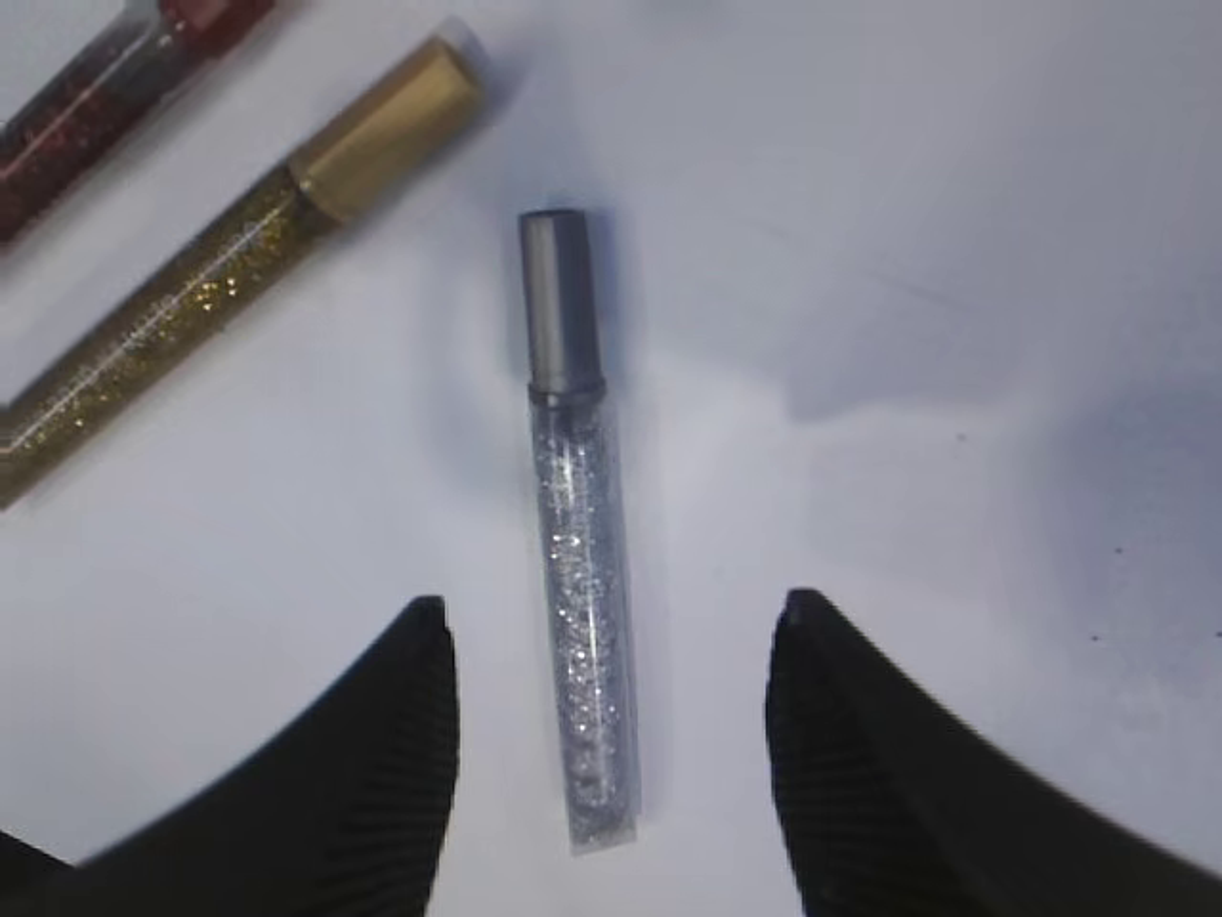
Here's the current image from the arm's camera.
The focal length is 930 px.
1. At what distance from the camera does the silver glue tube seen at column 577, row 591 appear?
Around 172 millimetres.
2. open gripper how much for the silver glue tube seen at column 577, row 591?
Around 16 millimetres.
